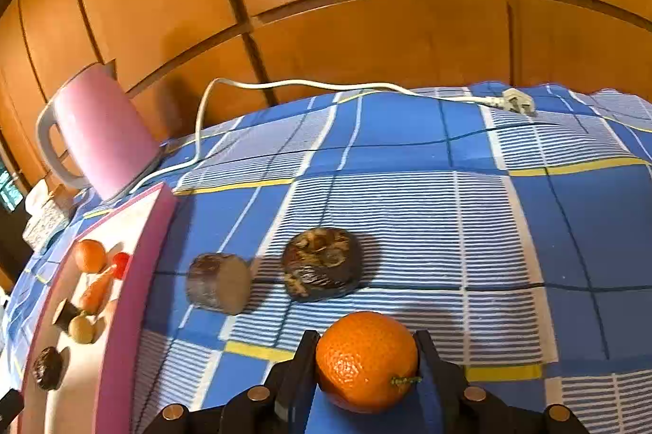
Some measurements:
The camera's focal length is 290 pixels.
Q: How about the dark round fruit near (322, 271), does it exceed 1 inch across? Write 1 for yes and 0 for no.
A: 1
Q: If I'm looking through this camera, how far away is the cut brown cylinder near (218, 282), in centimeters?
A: I'd say 14 centimeters.
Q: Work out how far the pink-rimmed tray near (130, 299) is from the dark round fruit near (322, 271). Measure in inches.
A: Roughly 6 inches.
